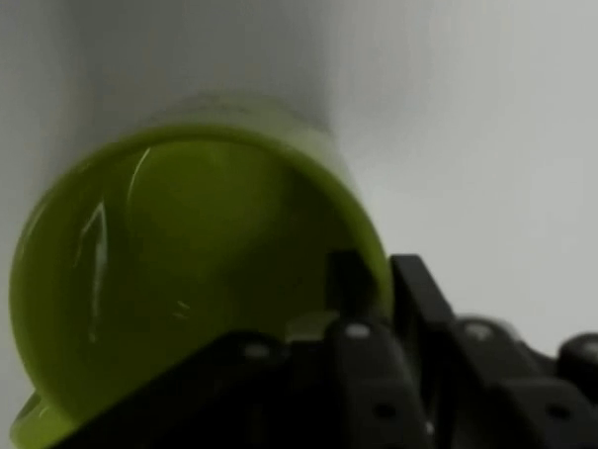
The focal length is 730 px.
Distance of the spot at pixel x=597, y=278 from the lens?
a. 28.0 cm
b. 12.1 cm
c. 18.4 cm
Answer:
a
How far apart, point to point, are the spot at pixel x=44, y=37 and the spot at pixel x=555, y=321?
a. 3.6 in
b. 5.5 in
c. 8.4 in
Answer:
c
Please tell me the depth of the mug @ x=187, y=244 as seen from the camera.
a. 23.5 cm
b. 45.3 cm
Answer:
a
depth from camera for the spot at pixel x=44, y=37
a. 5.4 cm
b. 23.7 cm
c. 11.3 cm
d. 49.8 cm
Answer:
b
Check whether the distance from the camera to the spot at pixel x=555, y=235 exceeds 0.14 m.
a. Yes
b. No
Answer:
a
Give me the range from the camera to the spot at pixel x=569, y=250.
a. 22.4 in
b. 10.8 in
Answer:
b
